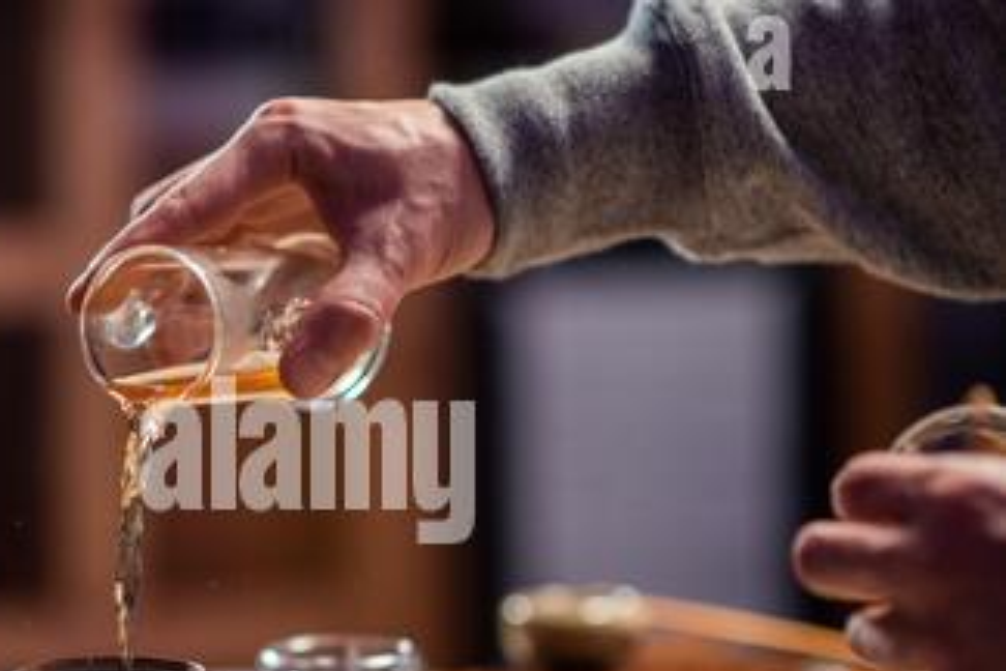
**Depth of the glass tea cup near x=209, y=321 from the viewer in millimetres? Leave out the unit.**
1190

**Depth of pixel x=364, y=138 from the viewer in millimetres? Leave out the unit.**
1183

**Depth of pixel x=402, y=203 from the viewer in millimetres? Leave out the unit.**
1179

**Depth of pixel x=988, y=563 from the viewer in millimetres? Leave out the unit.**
1044

